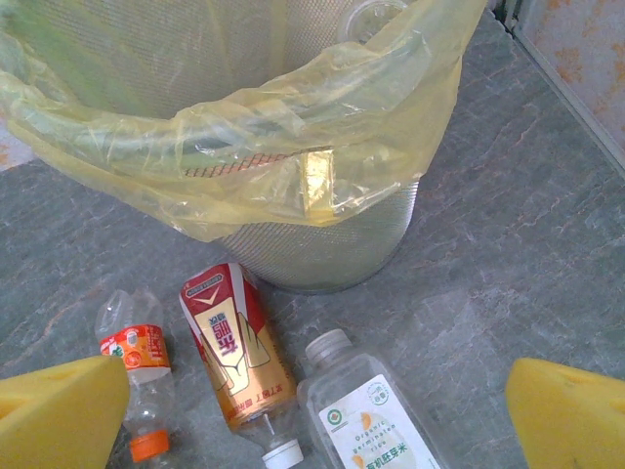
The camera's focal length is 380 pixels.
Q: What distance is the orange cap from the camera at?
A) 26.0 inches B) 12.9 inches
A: B
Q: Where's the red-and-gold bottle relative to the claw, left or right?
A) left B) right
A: A
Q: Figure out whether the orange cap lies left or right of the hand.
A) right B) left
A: B
